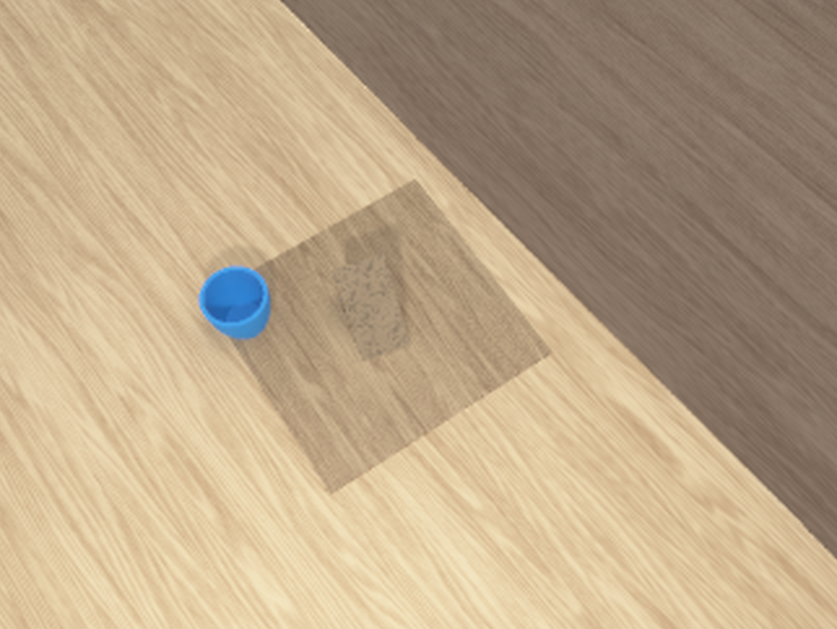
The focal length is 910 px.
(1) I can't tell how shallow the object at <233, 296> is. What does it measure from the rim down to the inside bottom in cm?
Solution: 5 cm
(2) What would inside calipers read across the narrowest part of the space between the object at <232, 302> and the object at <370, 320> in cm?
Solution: 7 cm
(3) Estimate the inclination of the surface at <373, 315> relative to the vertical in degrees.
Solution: 40°
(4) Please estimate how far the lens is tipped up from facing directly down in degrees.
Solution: 27°
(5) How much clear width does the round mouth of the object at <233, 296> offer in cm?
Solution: 6 cm
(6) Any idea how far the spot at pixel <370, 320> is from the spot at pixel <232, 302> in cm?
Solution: 15 cm
